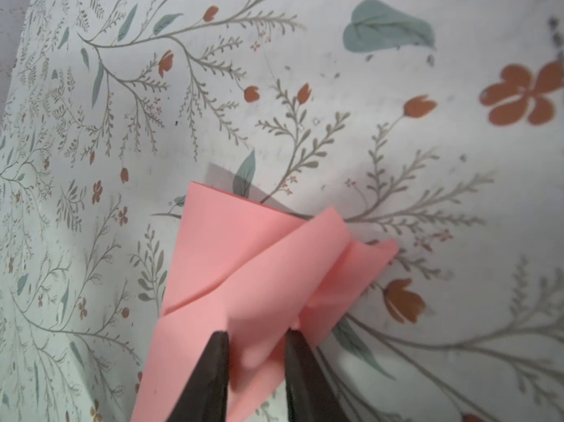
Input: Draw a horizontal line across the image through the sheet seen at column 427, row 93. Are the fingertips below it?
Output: Yep.
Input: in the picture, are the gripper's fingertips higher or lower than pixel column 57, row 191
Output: In the picture, the gripper's fingertips appear lower than pixel column 57, row 191.
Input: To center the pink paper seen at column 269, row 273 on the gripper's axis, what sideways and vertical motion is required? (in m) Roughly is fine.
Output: Move 0.01 meters to the right and 0.02 meters up.
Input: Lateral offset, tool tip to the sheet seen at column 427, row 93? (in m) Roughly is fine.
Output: Around 0.05 meters to the right.
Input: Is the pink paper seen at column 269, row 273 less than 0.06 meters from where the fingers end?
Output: yep
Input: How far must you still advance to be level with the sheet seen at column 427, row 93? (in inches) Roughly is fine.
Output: 1 inch ahead.
